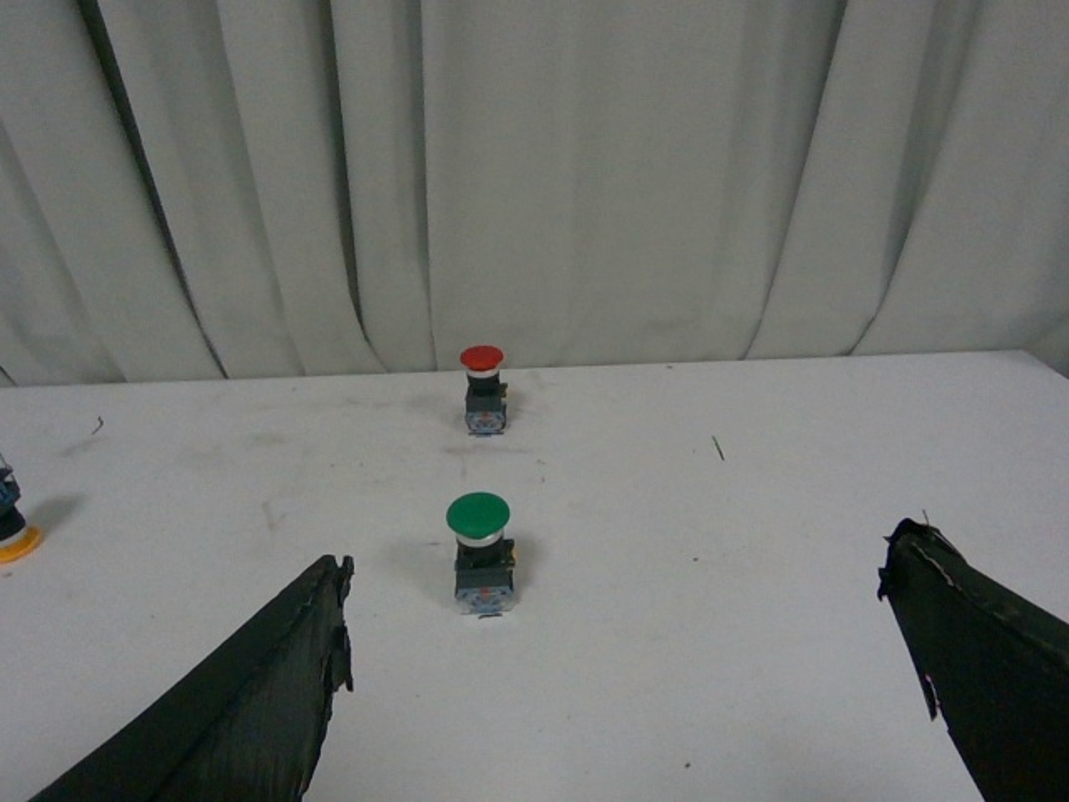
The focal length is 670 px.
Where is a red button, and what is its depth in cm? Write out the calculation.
Location: (480, 358)
Endpoints: (461, 359), (503, 359)
Size in the image = 503 - 461 = 42 px
Physical size ≈ 3.7 cm
Depth = focal length * physical size / size in the image = 670 * 3.7 / 42 = 59.0 cm
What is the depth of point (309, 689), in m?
0.087
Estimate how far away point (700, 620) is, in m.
0.421
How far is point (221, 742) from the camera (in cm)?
6.8
